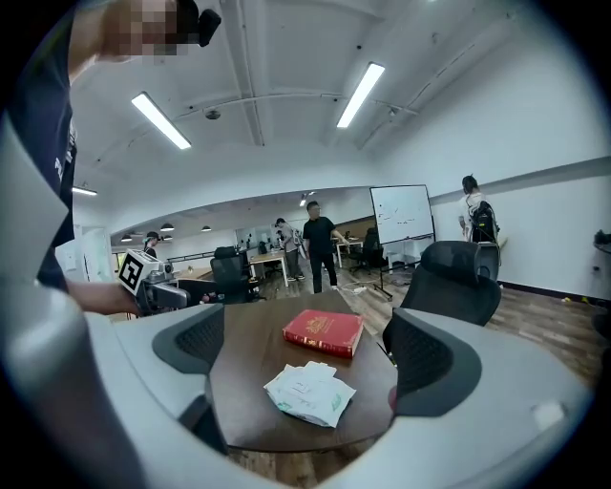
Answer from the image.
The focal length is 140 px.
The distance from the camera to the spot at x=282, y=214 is 16.9 ft.
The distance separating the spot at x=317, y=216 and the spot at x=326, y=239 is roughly 1.4 ft.
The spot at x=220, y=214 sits 15.4 ft from the camera.
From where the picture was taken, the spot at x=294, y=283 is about 11.7 ft away.
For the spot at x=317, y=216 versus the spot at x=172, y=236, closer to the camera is the spot at x=317, y=216.
